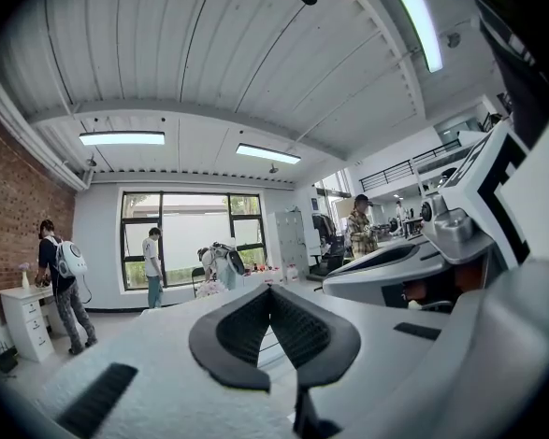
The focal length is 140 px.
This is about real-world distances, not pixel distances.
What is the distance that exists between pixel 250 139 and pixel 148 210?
2715mm

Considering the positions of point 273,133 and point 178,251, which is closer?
point 273,133

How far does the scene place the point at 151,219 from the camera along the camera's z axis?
251.3cm

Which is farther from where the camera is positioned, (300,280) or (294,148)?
(300,280)

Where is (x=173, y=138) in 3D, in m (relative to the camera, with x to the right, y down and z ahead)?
(-1.567, -1.262, 1.714)

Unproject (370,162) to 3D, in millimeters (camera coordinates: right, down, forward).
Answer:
(5541, -3235, 6919)

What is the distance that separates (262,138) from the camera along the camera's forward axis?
2214 millimetres

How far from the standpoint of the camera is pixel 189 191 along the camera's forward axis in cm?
306.4

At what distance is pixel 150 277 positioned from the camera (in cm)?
182.5

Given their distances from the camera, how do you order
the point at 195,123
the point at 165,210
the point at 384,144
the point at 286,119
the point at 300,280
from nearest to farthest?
the point at 195,123
the point at 286,119
the point at 384,144
the point at 165,210
the point at 300,280

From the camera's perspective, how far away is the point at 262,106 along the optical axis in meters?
1.542

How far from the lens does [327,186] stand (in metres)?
5.970

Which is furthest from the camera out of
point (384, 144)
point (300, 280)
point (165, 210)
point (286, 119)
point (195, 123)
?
point (300, 280)

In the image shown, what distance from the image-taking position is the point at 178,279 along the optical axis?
2653 millimetres

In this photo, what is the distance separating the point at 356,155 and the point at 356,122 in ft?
3.060

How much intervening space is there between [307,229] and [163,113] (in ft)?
12.976

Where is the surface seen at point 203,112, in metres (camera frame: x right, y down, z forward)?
(-0.835, -1.277, 1.314)

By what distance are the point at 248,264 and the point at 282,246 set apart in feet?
3.321

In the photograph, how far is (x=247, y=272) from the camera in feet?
10.820

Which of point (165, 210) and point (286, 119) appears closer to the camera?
point (286, 119)

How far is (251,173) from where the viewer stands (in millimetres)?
3401

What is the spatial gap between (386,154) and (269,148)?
24.009 feet

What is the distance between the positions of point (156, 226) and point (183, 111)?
253.8 cm
